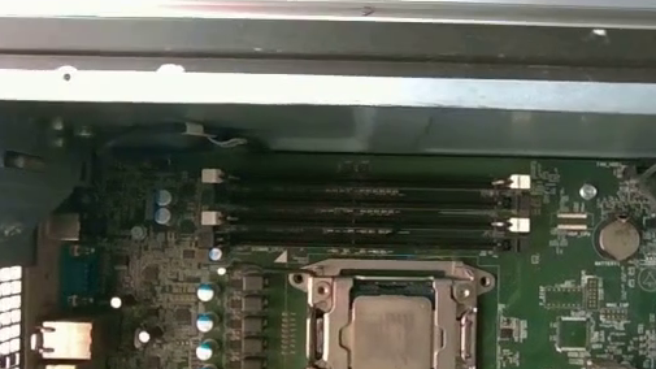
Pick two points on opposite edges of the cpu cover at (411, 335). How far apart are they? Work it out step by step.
Physical span ≈ 8.3 cm
Endpoints: (305, 334), (474, 337)
Span in pixels = √((474 − 305)² + (337 − 334)²) = 169 px
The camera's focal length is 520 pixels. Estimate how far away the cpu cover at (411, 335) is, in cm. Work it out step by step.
Distance from the camera = focal length × physical span ÷ span in pixels = 520 × 8.3 ÷ 169 = 25.5 cm
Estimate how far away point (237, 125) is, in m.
0.223
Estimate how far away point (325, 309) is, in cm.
25.6
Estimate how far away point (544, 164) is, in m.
0.261
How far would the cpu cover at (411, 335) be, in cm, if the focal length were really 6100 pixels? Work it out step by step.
Distance from the camera = focal length × physical span ÷ span in pixels = 6100 × 8.3 ÷ 169 = 299.6 cm
